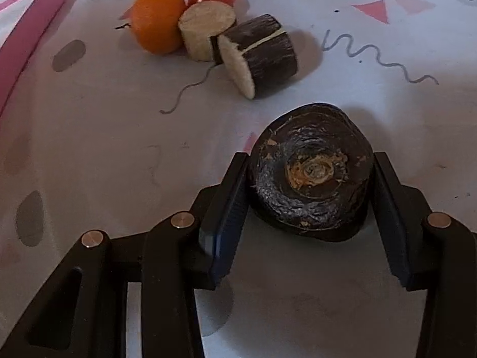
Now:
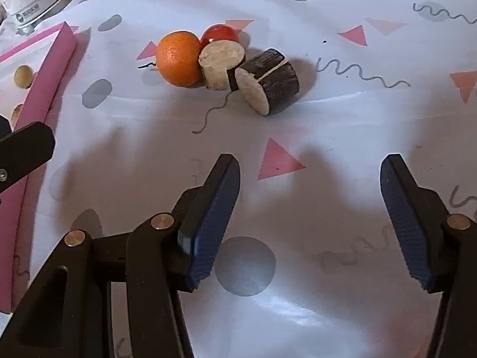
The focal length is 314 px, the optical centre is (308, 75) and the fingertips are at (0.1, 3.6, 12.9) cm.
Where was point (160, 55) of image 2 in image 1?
[135, 14]
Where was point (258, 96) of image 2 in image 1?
[242, 73]
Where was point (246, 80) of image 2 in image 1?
[229, 52]
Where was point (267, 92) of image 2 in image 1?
[253, 68]
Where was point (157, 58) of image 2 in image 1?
[132, 18]
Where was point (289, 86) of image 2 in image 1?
[283, 65]
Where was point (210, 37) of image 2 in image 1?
out of view
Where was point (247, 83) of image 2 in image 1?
[231, 56]
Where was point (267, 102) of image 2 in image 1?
[252, 82]
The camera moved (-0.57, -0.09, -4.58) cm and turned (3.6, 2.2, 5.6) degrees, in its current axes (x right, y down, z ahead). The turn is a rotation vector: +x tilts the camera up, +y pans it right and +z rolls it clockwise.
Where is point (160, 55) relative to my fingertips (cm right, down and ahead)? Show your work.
Match in image 1: (135, 14)
Lens distortion: too large to triangulate
Estimated depth ≈ 20.6 cm
Right of the camera ≈ -10.6 cm
Down from the camera ≈ -1.4 cm
From the fingertips = (right, down, depth) − fingertips = (-10.6, -1.4, 20.6) − (0.1, 3.6, 12.9) = (-10.7, -5.0, 7.7) cm
If I closed now, would that point be between the fingertips? no
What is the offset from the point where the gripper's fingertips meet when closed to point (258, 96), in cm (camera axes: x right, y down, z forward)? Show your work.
Match in image 1: (242, 73)
Lens distortion: small
With the camera's turn undone = (242, 73) rotated by (-3.6, -2.2, -5.6) degrees = (230, 100)
Shift in x = 230 − 258 = -28 px
Pixels from centre = 230 − 308 = -78 px
Depth = (focal length × move right − pixels from centre × move ahead) ÷ shift = (314 × (-0.57) − (-78) × (-4.58)) ÷ (-28) = (-178.98 − 357.24) ÷ (-28) = -536.22 ÷ (-28) = 19.2 cm
Right of the camera = (x − centre x) × depth ÷ focal length = (258 − 308) × 19.2 ÷ 314 = -3.1 cm
Down from the camera = (y − centre y) × depth ÷ focal length = (96 − 75) × 19.2 ÷ 314 = 1.3 cm
From the fingertips = (right, down, depth) − fingertips = (-3.1, 1.3, 19.2) − (0.1, 3.6, 12.9) = (-3.2, -2.3, 6.3) cm
If I closed now, would that point be between the fingertips? no
